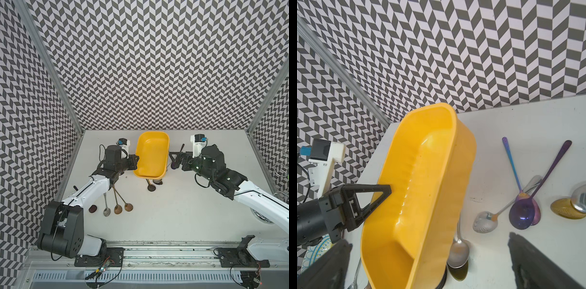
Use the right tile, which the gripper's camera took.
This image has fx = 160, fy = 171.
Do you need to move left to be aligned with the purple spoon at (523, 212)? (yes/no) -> No.
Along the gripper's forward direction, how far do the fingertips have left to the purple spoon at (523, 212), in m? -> About 0.160 m, forward only.
